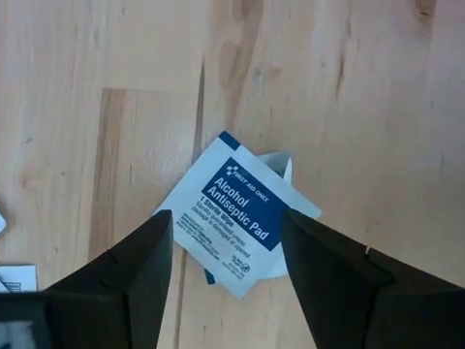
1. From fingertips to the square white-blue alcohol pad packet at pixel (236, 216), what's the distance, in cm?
It's 2.0 centimetres.
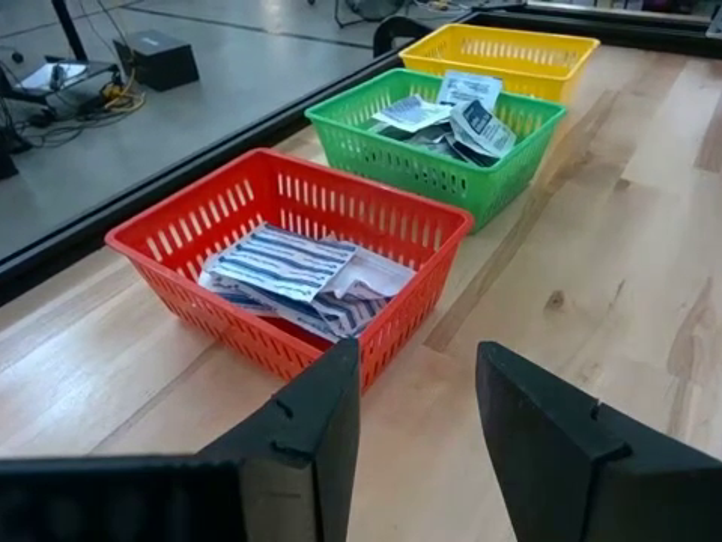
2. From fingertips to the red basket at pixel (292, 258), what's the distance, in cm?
It's 16.4 centimetres.
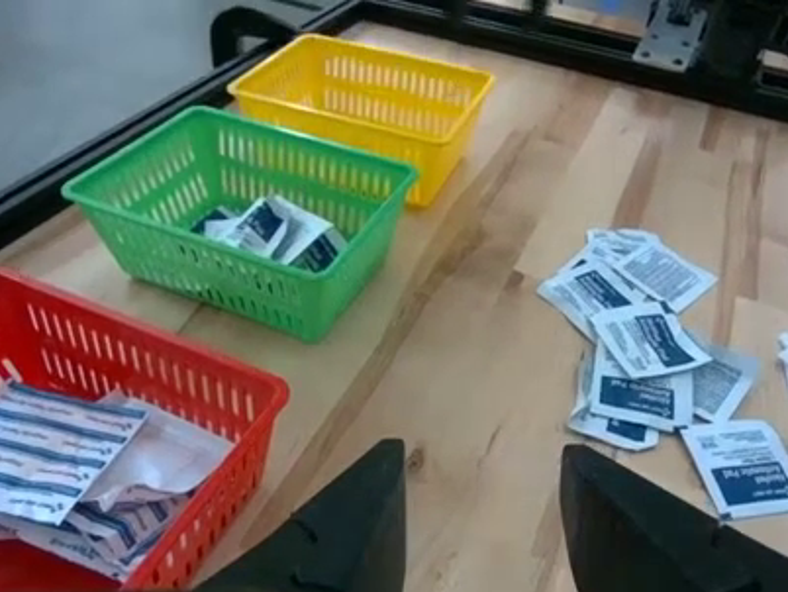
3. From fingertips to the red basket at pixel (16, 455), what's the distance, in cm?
It's 20.6 centimetres.
